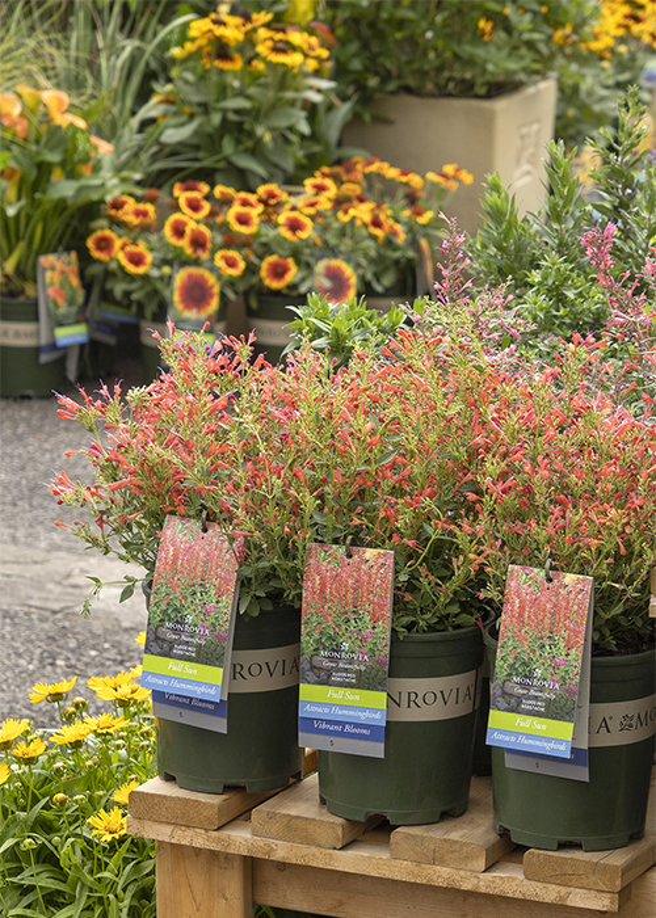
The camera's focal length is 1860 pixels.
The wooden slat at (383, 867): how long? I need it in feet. around 1.5 feet
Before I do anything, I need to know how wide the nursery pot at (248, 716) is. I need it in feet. It's about 0.5 feet across.
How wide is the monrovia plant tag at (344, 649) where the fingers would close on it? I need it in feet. 0.3 feet
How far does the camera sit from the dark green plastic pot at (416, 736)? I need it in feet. Its depth is about 5.7 feet.
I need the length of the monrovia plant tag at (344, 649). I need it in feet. It's about 0.6 feet long.
